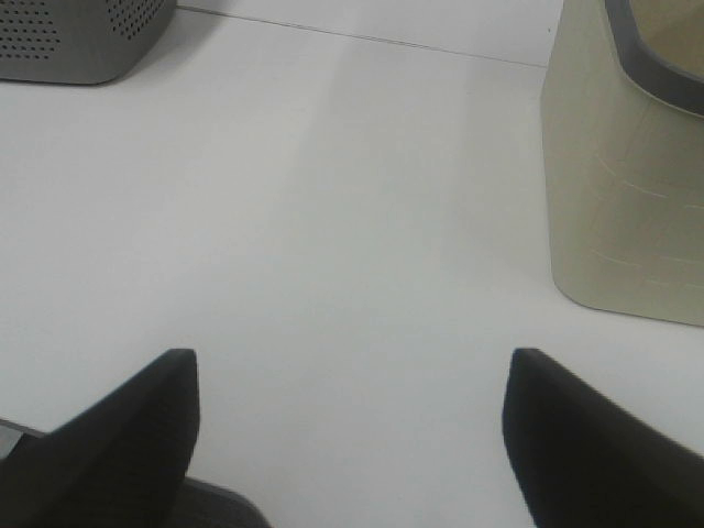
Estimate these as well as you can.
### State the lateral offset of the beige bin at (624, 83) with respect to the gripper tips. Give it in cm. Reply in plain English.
The horizontal offset in the image from the tool tip to the beige bin at (624, 83) is 12.4 cm right.

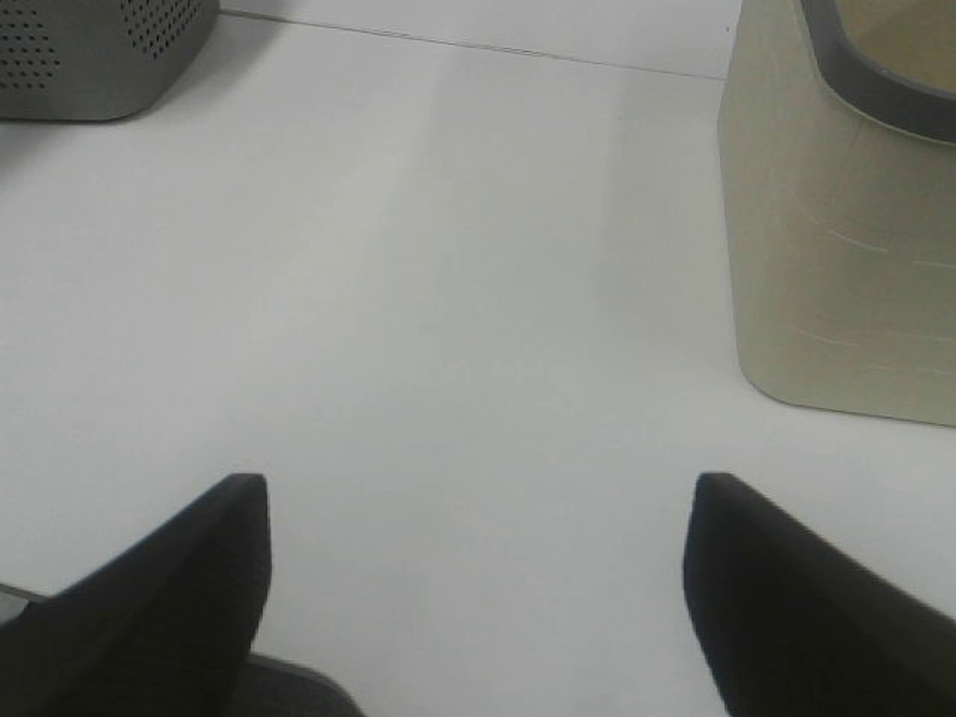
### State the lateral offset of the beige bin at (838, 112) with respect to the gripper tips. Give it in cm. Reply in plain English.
The horizontal offset in the image from the tool tip to the beige bin at (838, 112) is 11.9 cm right.

